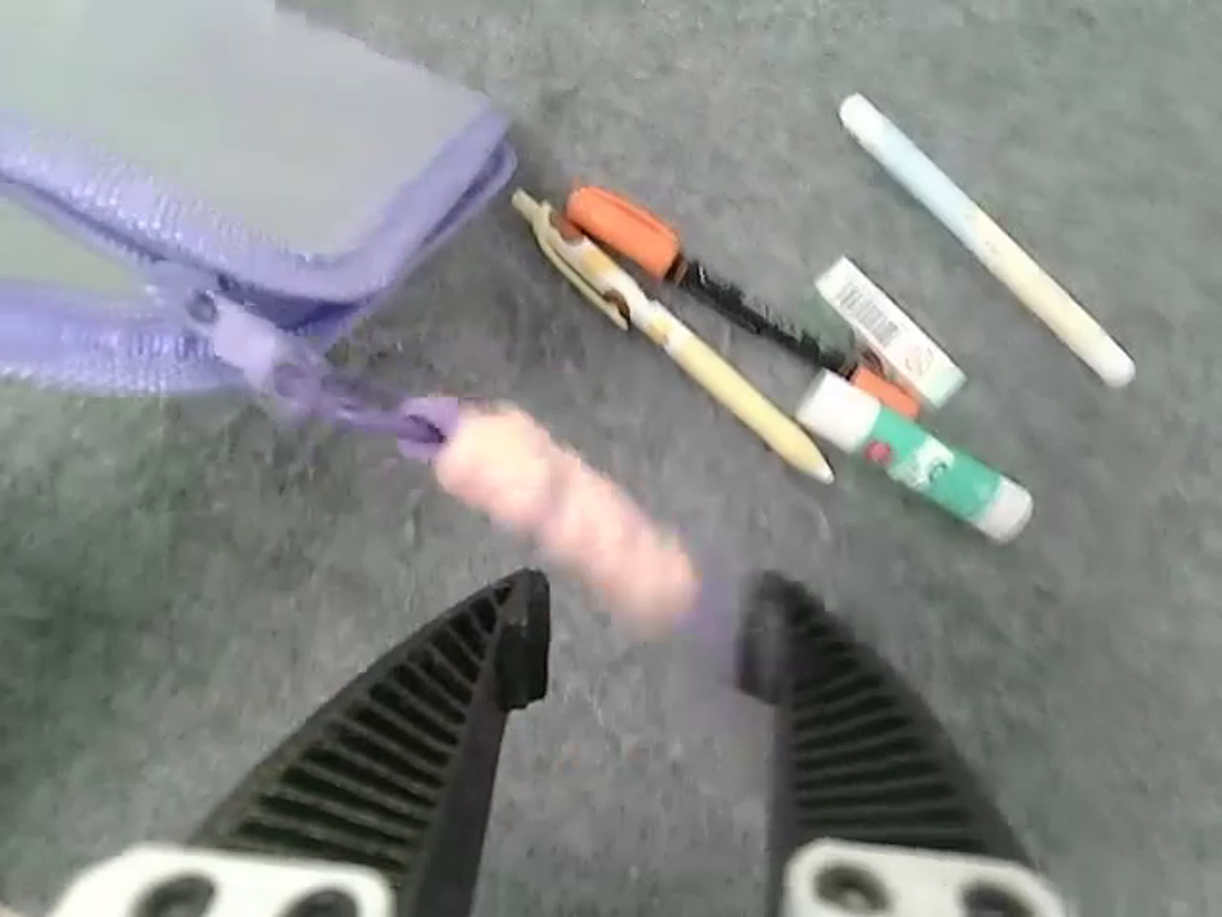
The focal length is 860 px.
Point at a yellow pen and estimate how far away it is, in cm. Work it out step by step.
Location: (695, 373)
Opposite edges: (511, 201), (829, 483)
Size in the image = √((829 - 511)² + (483 - 201)²) = 425 px
Actual size ≈ 14.6 cm
Distance = focal length × actual size / size in the image = 860 × 14.6 / 425 = 29.5 cm
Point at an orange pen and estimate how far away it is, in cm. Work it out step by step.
Location: (659, 253)
Opposite edges: (573, 193), (915, 414)
Size in the image = √((915 - 573)² + (414 - 193)²) = 407 px
Actual size ≈ 13.9 cm
Distance = focal length × actual size / size in the image = 860 × 13.9 / 407 = 29.4 cm
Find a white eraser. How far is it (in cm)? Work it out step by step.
Location: (884, 329)
Opposite edges: (828, 270), (948, 396)
Size in the image = √((948 - 828)² + (396 - 270)²) = 174 px
Actual size ≈ 5.9 cm
Distance = focal length × actual size / size in the image = 860 × 5.9 / 174 = 29.2 cm
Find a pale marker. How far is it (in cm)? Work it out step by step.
Location: (984, 241)
Opposite edges: (842, 100), (1129, 380)
Size in the image = √((1129 - 842)² + (380 - 100)²) = 401 px
Actual size ≈ 14.4 cm
Distance = focal length × actual size / size in the image = 860 × 14.4 / 401 = 30.9 cm
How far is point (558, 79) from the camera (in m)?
0.312
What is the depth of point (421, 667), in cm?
10.5
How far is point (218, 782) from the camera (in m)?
0.261
